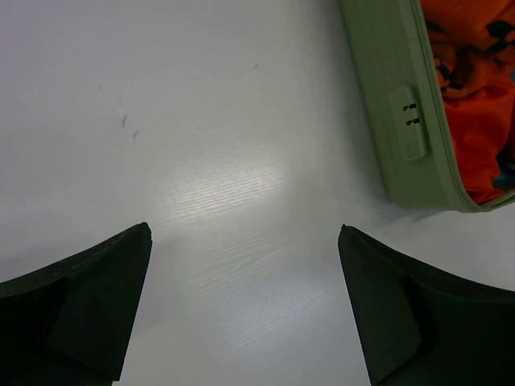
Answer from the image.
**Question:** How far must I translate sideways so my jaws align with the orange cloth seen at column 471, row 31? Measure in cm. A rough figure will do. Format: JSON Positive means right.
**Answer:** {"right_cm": 23}

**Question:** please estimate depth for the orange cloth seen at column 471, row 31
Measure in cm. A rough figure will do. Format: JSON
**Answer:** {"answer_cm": 33}

